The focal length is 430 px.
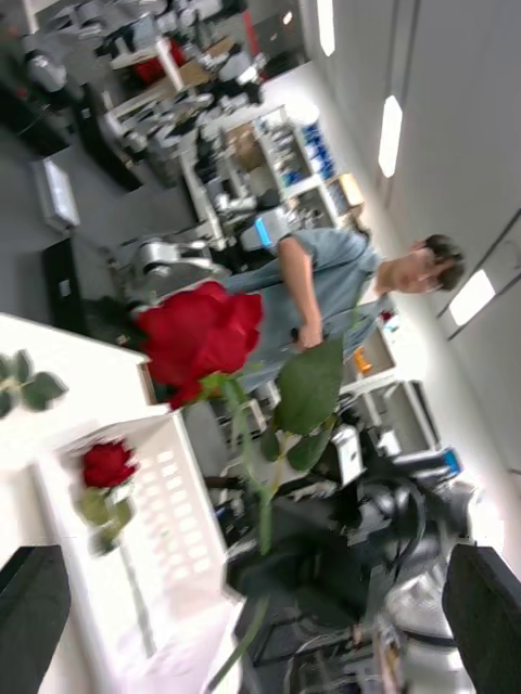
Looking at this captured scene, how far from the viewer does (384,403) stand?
5.243 meters

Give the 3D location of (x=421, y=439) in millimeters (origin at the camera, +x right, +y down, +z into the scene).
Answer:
(1945, 1103, 5050)

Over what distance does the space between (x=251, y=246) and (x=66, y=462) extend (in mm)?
1728

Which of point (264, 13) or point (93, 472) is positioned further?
point (264, 13)

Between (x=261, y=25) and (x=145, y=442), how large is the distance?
20.800ft

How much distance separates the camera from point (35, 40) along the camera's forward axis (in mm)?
2209

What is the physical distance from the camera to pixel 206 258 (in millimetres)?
2221

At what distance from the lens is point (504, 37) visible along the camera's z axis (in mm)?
2861

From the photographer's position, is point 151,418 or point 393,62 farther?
point 393,62

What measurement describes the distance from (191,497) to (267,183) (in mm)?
5594

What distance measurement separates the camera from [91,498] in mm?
597

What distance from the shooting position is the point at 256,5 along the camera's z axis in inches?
206.90

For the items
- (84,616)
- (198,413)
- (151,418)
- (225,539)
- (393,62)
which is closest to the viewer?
(84,616)

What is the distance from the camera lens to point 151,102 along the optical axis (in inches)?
151.28

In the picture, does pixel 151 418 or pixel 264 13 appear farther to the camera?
pixel 264 13

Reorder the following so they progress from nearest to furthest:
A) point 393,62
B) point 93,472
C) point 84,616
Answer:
point 84,616, point 93,472, point 393,62

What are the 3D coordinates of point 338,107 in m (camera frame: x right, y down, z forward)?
(1.074, -3.224, 5.674)

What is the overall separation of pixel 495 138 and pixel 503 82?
1.288 feet

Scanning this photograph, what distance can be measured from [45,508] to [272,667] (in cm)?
297.9

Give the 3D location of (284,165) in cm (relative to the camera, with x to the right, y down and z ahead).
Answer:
(36.1, -246.1, 572.5)

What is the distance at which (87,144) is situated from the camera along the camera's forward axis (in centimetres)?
325.0

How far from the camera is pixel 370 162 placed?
5.611 m

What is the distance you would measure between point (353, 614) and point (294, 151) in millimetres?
6153
